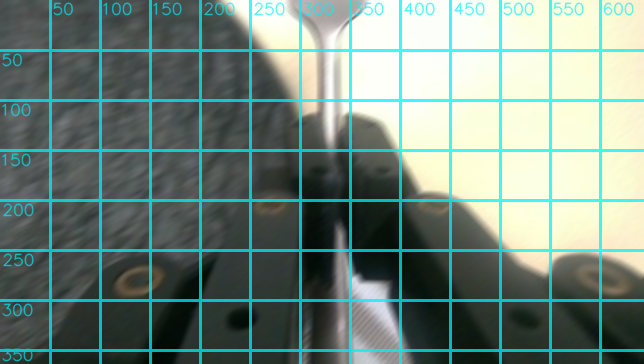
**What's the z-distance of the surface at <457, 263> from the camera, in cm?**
6.5 cm

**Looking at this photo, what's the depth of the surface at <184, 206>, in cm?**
13.2 cm

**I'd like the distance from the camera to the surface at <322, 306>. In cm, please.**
9.4 cm

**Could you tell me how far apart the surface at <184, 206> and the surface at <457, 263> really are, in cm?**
9.7 cm

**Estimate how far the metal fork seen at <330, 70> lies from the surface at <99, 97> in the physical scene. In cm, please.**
8.0 cm

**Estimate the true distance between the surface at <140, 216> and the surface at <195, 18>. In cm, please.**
7.2 cm

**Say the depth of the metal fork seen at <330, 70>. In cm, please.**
12.8 cm

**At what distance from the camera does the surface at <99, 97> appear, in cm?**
12.9 cm

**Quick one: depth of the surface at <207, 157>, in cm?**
13.3 cm

